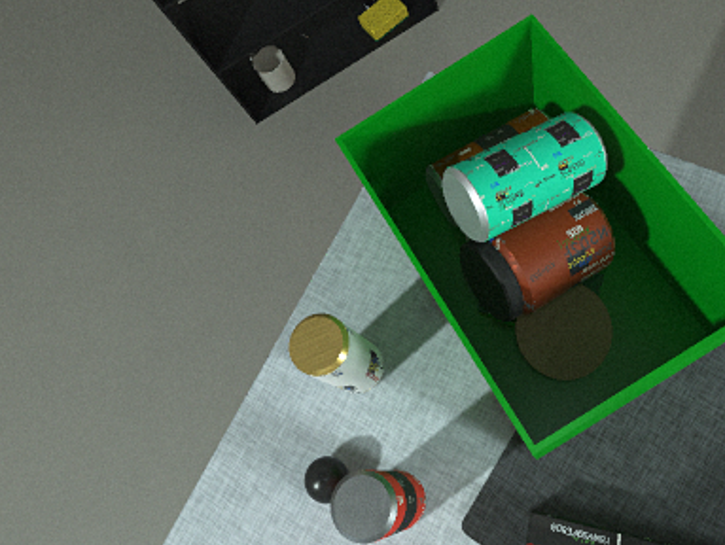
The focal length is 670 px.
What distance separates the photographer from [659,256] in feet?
1.971

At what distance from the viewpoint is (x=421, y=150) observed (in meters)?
0.650

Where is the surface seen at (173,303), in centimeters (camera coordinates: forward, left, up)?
(162.9, 44.9, -7.2)

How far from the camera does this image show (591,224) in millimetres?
546

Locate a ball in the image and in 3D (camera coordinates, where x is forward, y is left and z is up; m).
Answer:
[324,477], at (0.622, 0.033, -0.187)

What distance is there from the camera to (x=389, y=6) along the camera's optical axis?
165.5 cm

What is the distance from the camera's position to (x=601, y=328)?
0.605 metres

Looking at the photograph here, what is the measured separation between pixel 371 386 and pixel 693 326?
0.310 metres

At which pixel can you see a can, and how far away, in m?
(335, 354), 0.555 m

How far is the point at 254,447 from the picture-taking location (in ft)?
2.270

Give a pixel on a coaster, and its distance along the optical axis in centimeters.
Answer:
(566,335), 60.3 centimeters

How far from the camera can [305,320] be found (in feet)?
1.872

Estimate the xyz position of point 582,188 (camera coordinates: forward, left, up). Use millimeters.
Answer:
(533, -179, 69)

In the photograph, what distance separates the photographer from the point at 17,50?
2007mm

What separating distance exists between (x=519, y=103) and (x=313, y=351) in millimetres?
328
